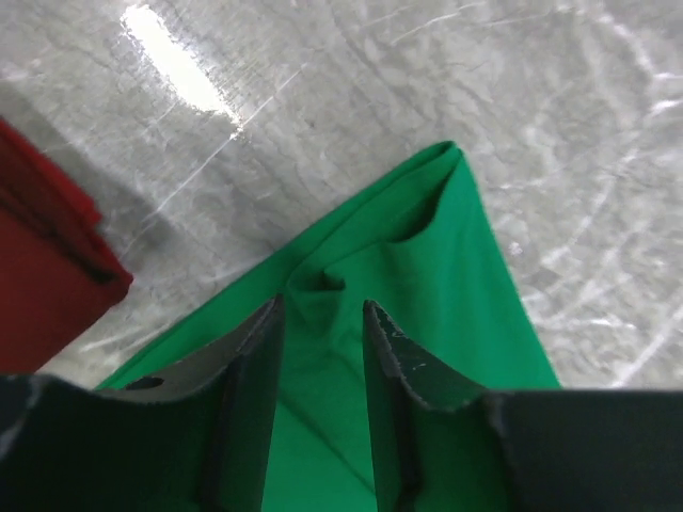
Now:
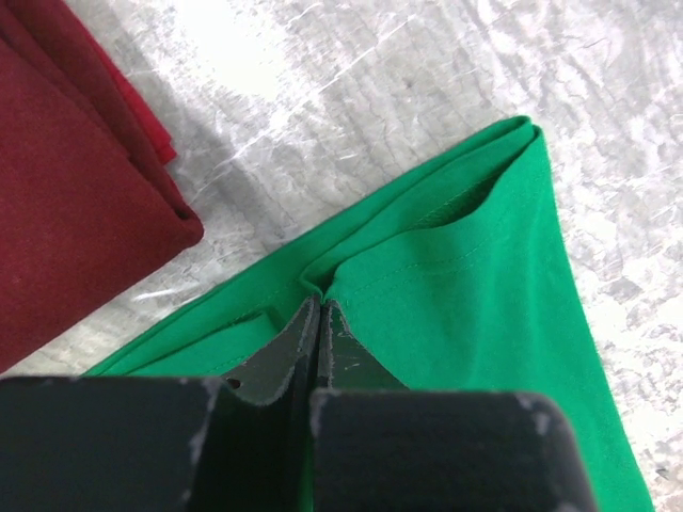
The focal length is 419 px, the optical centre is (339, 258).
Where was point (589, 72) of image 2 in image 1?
[478, 91]
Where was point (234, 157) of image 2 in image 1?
[157, 210]
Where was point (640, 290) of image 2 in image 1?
[559, 277]
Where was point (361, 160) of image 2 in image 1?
[277, 197]
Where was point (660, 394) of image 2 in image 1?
[594, 366]
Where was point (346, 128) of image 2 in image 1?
[258, 171]
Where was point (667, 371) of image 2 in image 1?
[596, 345]
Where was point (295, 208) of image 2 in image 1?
[222, 248]
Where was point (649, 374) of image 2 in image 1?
[580, 350]
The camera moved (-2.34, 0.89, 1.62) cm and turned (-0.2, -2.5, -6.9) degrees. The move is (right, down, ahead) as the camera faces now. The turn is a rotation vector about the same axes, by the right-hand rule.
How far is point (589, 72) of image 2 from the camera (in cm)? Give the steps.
Same point in image 1: (478, 91)
Lens distortion: small
Without the rotation = (478, 91) rotated by (0.2, 2.5, 6.9) degrees = (518, 106)
Parallax in x = 518 - 589 = -71 px
Pixels from centre = 518 - 339 = 179 px
Depth = (focal length · move right - pixels from centre · move ahead) / parallax = (419 · (-2.34) - 179 · 1.62) / (-71) = (-980.46 - 289.98) / (-71) = -1270.44 / (-71) = 17.9 cm
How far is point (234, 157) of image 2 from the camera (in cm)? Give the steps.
Same point in image 1: (157, 210)
Lens distortion: small
Without the rotation = (157, 210) rotated by (0.2, 2.5, 6.9) degrees = (185, 189)
Parallax in x = 185 - 234 = -49 px
Pixels from centre = 185 - 339 = -154 px
Depth = (focal length · move right - pixels from centre · move ahead) / parallax = (419 · (-2.34) - (-154) · 1.62) / (-49) = (-980.46 - (-249.48)) / (-49) = -730.98 / (-49) = 14.9 cm
